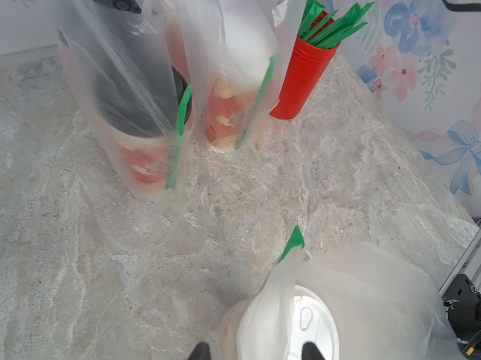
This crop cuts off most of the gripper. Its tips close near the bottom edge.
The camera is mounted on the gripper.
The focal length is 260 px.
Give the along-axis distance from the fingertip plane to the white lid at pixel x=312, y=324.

8.6 cm.

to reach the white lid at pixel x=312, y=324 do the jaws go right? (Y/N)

Y.

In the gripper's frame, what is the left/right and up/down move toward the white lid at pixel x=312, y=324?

4.4 cm to the right, 9.0 cm down.

